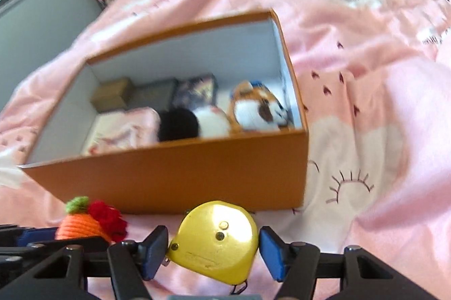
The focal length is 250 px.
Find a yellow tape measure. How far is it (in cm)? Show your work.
Position in the image: (215, 244)
Endpoints: (181, 221), (254, 258)
Apparent span = √((254 - 181)² + (258 - 221)²) = 82 px
Real span ≈ 4.7 cm
Depth = focal length × real span / apparent span = 250 × 4.7 / 82 = 14.3 cm
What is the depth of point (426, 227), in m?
0.156
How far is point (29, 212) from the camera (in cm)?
30.2
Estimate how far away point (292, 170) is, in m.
0.189
